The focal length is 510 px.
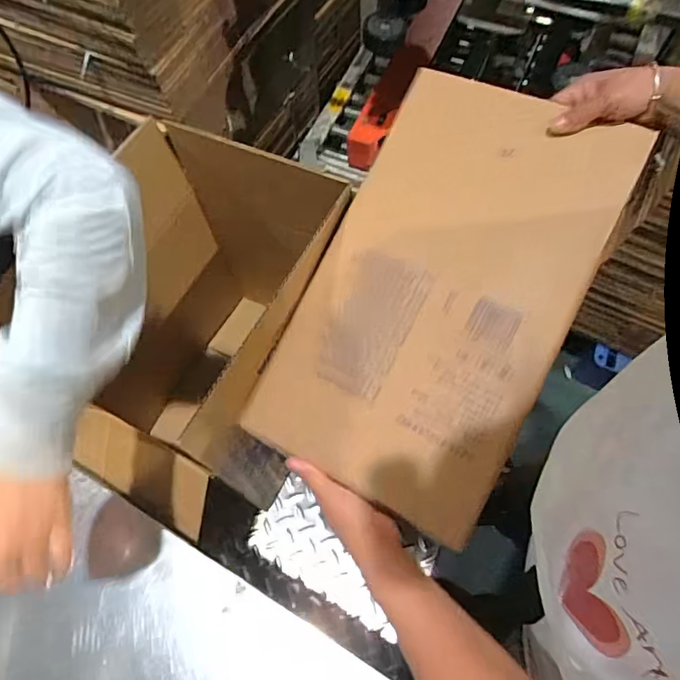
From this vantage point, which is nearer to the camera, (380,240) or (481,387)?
(481,387)

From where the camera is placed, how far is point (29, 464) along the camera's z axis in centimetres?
36.5

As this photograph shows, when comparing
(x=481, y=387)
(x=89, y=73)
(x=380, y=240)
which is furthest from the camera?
(x=89, y=73)

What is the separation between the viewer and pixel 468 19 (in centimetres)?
88.8

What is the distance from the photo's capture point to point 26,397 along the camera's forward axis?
1.158 feet

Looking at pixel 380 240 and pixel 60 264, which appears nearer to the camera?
pixel 60 264

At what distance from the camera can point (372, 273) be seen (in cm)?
54.2

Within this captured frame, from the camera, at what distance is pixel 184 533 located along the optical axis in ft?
1.904

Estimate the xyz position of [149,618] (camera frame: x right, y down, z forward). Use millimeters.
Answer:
(-199, 291, 531)

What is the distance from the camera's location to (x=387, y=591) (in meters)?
0.418

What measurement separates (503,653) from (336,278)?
1.207 feet

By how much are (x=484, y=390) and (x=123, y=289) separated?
33.9cm

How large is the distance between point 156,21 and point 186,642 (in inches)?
40.28

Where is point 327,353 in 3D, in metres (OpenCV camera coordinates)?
(-0.014, 0.014, 0.543)

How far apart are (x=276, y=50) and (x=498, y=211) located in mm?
1164

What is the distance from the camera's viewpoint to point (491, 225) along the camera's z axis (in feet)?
1.737

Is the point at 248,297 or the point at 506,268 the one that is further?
the point at 248,297

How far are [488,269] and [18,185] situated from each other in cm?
41.6

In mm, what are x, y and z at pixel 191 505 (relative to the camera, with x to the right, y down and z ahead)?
(-171, 191, 587)

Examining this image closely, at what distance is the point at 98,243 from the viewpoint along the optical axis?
0.377 m

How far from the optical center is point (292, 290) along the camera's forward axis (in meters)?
0.558

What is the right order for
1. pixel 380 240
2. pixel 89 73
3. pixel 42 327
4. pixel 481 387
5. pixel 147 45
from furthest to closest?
pixel 89 73, pixel 147 45, pixel 380 240, pixel 481 387, pixel 42 327

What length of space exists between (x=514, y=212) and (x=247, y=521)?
2.090ft
